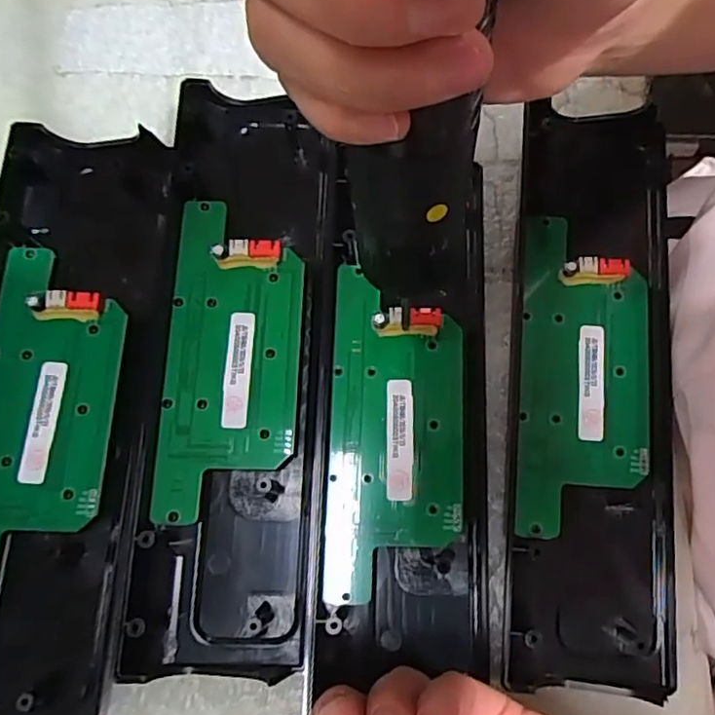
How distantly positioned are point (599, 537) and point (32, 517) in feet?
0.74

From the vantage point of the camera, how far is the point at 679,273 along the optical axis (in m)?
0.27

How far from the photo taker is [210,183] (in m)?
0.28

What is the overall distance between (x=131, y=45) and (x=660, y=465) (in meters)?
0.32

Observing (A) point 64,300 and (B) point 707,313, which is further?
(A) point 64,300

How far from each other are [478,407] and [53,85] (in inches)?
9.99

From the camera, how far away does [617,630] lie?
0.22m

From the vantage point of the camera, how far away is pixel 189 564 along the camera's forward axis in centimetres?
24.3

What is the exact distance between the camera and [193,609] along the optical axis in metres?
0.24

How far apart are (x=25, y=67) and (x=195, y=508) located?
23.1cm

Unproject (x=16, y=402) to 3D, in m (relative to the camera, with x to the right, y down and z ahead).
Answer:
(-0.137, 0.019, 0.259)

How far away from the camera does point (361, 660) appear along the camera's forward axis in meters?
0.23

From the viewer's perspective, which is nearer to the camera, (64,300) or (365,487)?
(365,487)

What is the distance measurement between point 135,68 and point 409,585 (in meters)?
0.27

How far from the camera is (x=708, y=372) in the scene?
0.21m

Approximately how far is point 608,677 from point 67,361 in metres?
0.25

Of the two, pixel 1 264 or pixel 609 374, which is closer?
pixel 609 374

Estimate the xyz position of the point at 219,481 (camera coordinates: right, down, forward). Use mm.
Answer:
(-55, 51, 250)

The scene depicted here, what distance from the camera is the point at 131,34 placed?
31.2cm

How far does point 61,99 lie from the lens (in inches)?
12.06

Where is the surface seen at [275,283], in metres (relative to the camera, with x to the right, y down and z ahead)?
(-0.034, -0.031, 0.265)
